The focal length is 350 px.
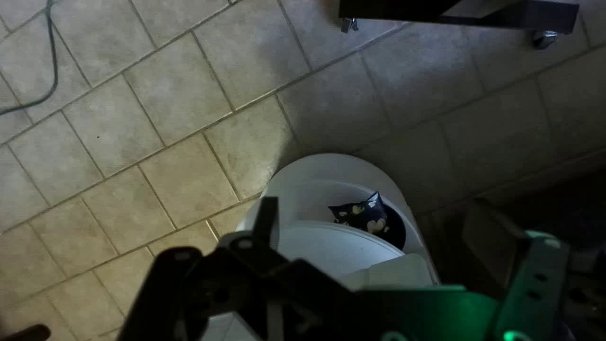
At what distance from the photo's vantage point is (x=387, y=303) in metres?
0.089

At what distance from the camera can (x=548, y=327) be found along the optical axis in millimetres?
72

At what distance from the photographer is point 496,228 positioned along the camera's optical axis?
0.447 feet

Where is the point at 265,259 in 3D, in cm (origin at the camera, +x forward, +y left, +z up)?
(10.5, 1.2, -2.7)

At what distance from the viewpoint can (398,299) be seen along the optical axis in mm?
93

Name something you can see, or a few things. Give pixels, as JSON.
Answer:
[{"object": "bag", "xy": [362, 215]}]

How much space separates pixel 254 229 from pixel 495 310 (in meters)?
0.079

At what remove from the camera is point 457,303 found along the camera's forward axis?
90 mm

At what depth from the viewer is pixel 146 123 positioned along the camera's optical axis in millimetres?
953

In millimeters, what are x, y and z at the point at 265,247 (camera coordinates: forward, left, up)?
(113, 13, -25)

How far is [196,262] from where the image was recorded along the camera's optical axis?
10.5cm

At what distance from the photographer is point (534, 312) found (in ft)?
0.253
